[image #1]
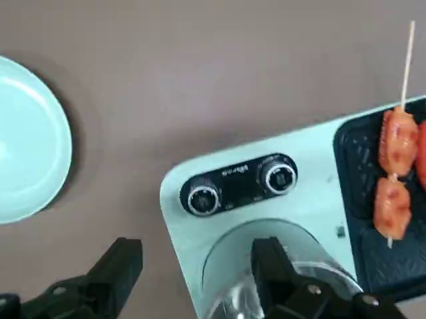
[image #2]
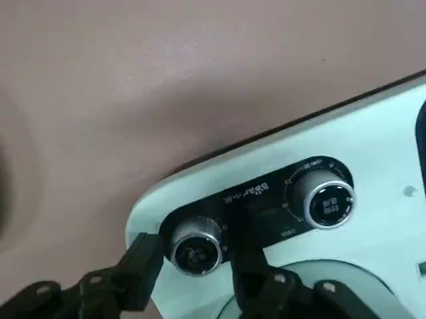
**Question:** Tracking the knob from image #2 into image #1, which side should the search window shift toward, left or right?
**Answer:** left

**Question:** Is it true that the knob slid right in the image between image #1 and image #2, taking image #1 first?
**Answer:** yes

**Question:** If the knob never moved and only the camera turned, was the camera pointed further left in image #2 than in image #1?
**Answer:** yes

